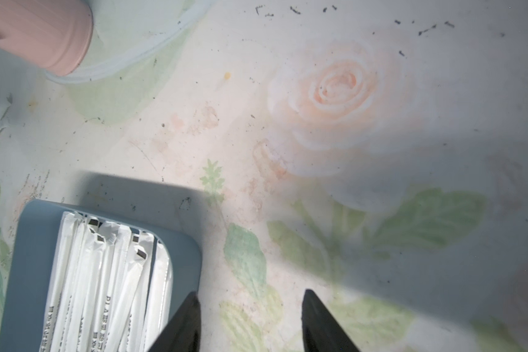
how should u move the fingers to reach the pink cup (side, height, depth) 8.4 inches left, 5.0 inches up, 7.5 inches forward
